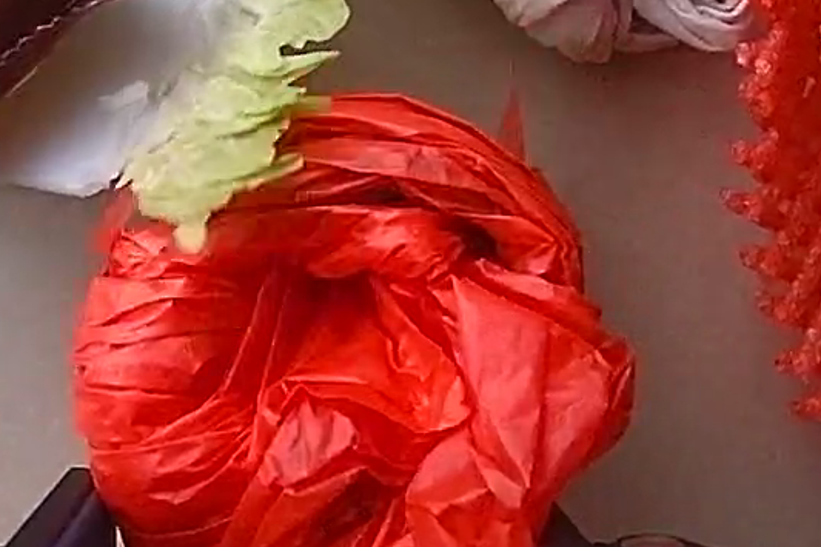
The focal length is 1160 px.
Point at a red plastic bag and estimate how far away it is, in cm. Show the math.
Position in the image: (336, 413)
Endpoints: (89, 443), (547, 512)
Size in pixels = √((547 − 89)² + (512 − 443)²) = 463 px
Real size ≈ 5.4 cm
Depth = focal length × real size / size in pixels = 1160 × 5.4 / 463 = 13.5 cm
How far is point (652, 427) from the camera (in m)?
0.194
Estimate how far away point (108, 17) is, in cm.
17.1
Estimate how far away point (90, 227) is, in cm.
19.8
